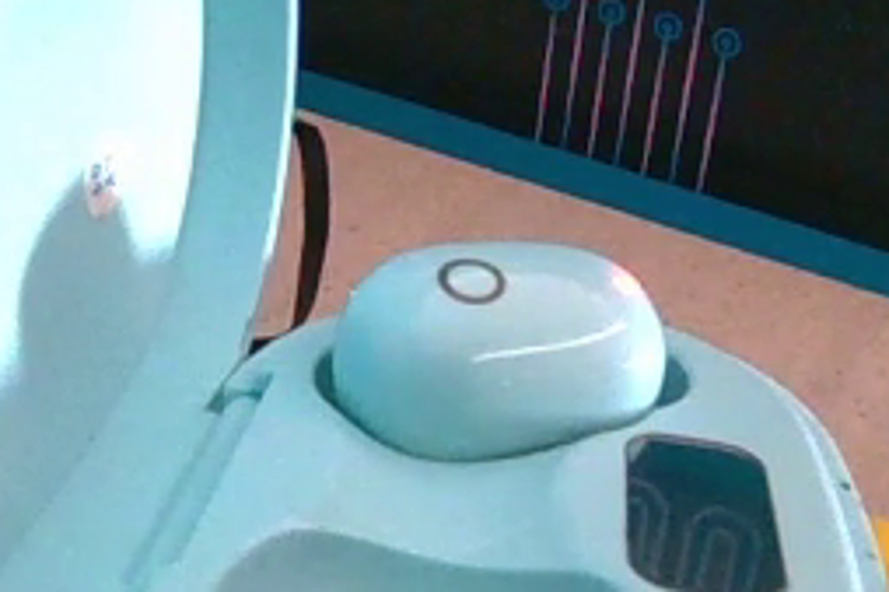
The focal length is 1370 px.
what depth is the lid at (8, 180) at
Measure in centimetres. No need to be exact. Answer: 7 cm
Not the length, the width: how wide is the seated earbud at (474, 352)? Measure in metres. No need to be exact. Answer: 0.02 m
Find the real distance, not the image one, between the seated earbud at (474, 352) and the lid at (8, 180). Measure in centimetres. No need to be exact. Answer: 3 cm
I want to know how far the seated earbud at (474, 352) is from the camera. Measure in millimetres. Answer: 80 mm
